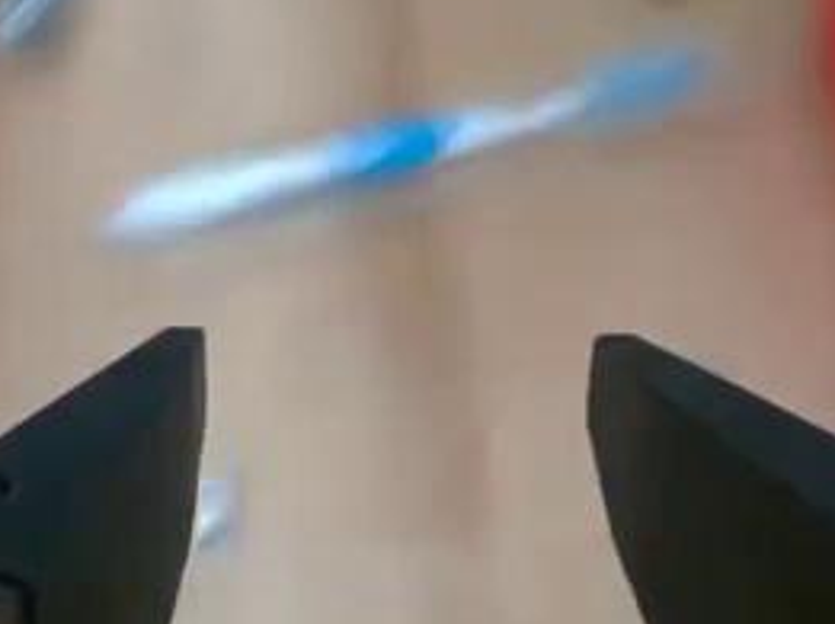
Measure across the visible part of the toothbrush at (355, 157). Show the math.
Actual size ≈ 16.6 cm
Edge pixels: (106, 220), (702, 71)
Apparent size = √((702 - 106)² + (220 - 71)²) = 614 px
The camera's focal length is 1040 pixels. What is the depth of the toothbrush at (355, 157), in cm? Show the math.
Depth = focal length × actual size / apparent size = 1040 × 16.6 / 614 = 28.1 cm
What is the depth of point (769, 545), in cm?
7.3
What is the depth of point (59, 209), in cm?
28.8
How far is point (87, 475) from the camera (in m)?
0.070
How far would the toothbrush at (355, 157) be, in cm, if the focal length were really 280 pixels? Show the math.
Depth = focal length × actual size / apparent size = 280 × 16.6 / 614 = 7.6 cm
